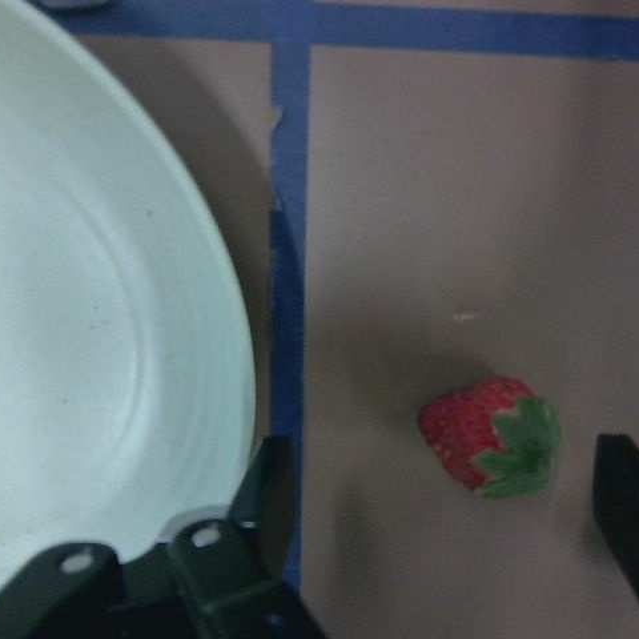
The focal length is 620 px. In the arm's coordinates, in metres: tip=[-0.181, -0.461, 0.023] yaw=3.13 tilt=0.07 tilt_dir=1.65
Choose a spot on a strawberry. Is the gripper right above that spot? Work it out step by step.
Strawberry: at (493, 433)
Where the gripper would land: (443, 459)
Gap right in the image ≈ 0.013 m
Gap up in the image ≈ 0.010 m
Image right, in the arm's axes = (cos(yaw), sin(yaw)) = (cos(3.13), sin(3.13)) = (-1.000, 0.012)
Image up, in the arm's axes = (-sin(yaw), cos(yaw)) = (-0.012, -1.000)
Move = gap right · image right + gap up · image up = 0.013 · (-1.000, 0.012) + 0.010 · (-0.012, -1.000) = (-0.013, -0.010) m
Target = tip + move = (-0.181, -0.461) + (-0.013, -0.010) = (-0.194, -0.471) m
Distance to move = √((-0.013)² + (-0.010)²) = 0.016 m
Lined up (within 0.02 m)? 0.016 < 0.02, so yes
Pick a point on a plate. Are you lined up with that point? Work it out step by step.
Plate: at (109, 382)
Where the gripper would land: (443, 459)
Gap right in the image ≈ -0.092 m
Gap up in the image ≈ 0.017 m
Image right, in the arm's axes = (cos(yaw), sin(yaw)) = (cos(3.13), sin(3.13)) = (-1.000, 0.012)
Image up, in the arm's axes = (-sin(yaw), cos(yaw)) = (-0.012, -1.000)
Move = gap right · image right + gap up · image up = -0.092 · (-1.000, 0.012) + 0.017 · (-0.012, -1.000) = (0.092, -0.018) m
Target = tip + move = (-0.181, -0.461) + (0.092, -0.018) = (-0.089, -0.479) m
Distance to move = √(0.092² + (-0.018)²) = 0.094 m
Lined up (within 0.02 m)? 0.094 ≥ 0.02, so no
